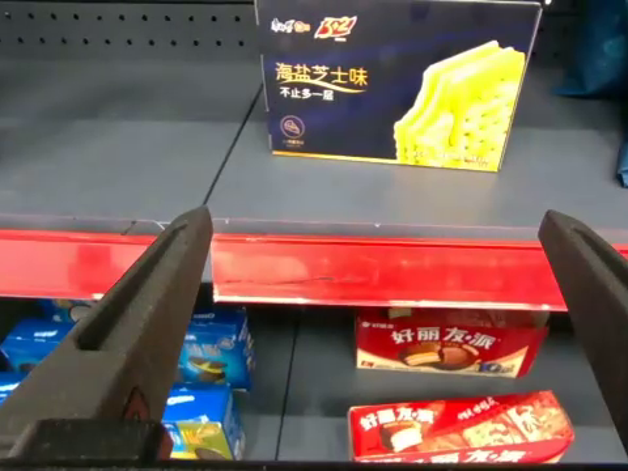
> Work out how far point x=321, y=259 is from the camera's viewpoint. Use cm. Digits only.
25.4
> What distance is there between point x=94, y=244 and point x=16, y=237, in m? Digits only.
0.047
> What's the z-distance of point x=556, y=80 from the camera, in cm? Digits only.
46.7
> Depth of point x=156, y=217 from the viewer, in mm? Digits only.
265
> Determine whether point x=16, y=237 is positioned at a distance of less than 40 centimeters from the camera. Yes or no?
yes
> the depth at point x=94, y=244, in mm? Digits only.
258
